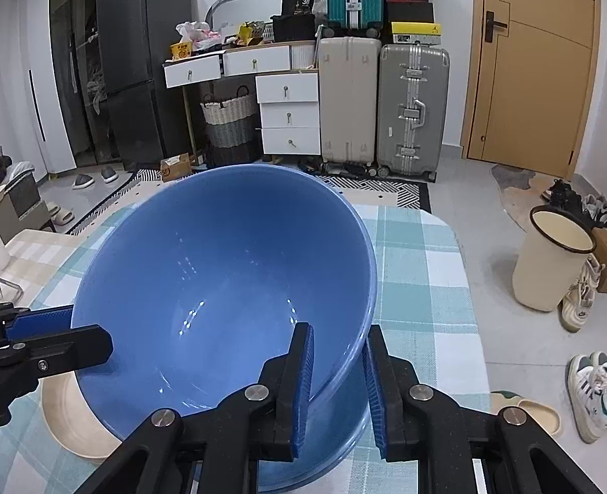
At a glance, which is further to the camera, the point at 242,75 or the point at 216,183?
the point at 242,75

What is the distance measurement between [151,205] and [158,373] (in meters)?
0.113

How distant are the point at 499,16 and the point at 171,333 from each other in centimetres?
255.3

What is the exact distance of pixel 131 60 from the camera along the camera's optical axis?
1.796 metres

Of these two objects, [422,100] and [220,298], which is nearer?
[220,298]

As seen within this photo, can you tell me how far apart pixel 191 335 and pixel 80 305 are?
8.3cm

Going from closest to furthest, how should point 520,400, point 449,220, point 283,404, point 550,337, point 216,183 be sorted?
point 283,404
point 216,183
point 520,400
point 550,337
point 449,220

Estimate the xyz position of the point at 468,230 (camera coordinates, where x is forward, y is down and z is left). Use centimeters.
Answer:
(139.2, -8.7, -82.0)

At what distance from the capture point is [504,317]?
951mm

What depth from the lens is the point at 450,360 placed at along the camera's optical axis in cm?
32.3

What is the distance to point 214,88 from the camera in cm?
224.5

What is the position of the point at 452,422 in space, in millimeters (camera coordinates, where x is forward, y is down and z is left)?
(61, 43, -36)

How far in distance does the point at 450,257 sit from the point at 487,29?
2.162 m

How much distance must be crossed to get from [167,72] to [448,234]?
7.060 feet

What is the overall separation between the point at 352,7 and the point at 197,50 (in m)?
1.094

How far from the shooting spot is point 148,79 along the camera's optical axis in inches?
73.15

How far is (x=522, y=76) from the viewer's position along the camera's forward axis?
1.615m

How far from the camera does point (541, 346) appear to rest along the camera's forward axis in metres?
0.819

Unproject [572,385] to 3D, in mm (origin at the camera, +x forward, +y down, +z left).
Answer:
(637, 445, -855)

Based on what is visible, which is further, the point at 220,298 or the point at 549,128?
the point at 549,128

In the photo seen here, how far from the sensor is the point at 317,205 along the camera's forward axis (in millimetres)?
179

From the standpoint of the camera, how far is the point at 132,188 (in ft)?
6.987

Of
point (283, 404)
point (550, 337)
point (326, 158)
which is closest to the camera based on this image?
point (283, 404)
